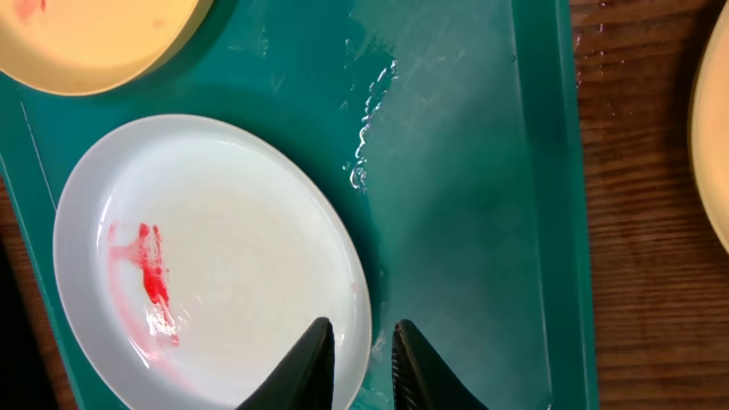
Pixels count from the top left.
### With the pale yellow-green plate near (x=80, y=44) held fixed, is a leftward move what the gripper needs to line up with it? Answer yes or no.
Yes.

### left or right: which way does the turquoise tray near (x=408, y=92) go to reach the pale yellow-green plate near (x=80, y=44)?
Left.

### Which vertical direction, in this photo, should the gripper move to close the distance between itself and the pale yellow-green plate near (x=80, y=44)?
Up.

